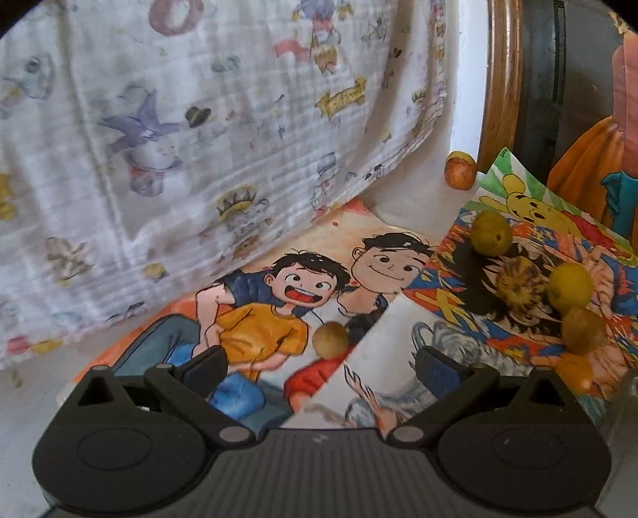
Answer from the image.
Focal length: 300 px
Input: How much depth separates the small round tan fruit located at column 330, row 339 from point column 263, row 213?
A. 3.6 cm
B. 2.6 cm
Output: A
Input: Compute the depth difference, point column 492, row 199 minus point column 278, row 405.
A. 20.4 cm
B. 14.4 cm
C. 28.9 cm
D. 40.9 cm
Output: C
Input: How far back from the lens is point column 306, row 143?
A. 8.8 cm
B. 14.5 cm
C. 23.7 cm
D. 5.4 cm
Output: C
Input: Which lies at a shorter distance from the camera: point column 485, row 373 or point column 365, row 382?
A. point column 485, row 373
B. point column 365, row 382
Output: A
